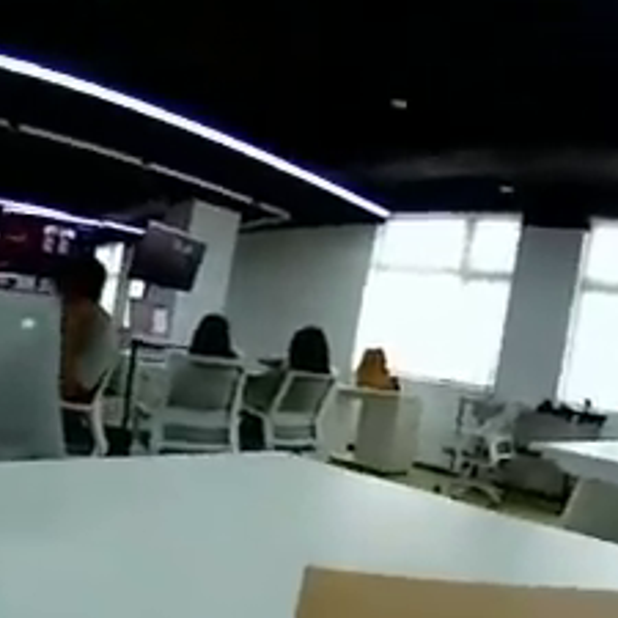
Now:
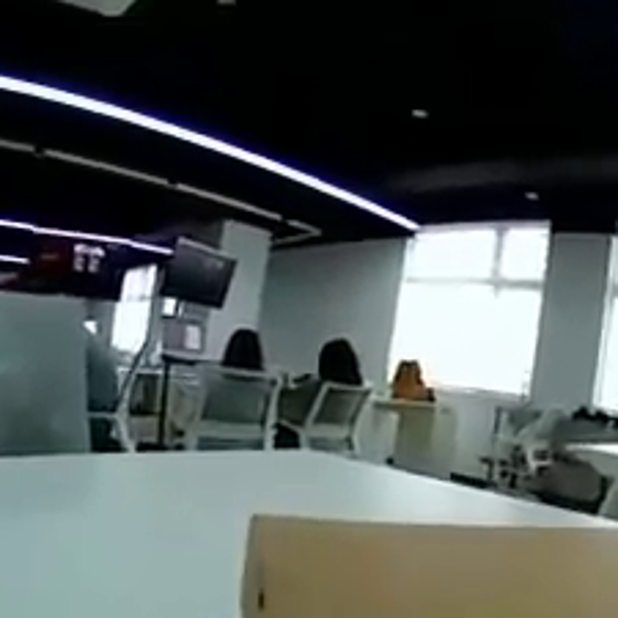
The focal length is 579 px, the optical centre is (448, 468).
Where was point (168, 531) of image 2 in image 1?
[162, 557]
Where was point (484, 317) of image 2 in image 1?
[451, 307]
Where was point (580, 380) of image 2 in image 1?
[546, 374]
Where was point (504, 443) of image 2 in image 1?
[467, 435]
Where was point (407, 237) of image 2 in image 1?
[378, 224]
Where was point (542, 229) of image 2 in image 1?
[514, 221]
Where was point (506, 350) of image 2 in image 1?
[472, 341]
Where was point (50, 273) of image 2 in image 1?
[20, 254]
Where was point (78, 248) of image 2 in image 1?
[48, 229]
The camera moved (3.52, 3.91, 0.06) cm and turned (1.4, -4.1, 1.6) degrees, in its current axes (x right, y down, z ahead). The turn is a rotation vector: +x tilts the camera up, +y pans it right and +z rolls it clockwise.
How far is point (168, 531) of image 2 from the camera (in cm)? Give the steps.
Same point in image 1: (162, 557)
Lens distortion: too large to triangulate
Depth by eye ≈ 47.3 cm
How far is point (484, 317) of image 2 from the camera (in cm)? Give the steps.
Same point in image 1: (451, 307)
Lens distortion: small
With the camera's turn undone = (451, 307) rotated by (-1.4, 4.1, -1.6) degrees = (488, 321)
Disparity in x = 488 - 484 = 4 px, too small to triangulate
Depth by eye ≈ 559.2 cm
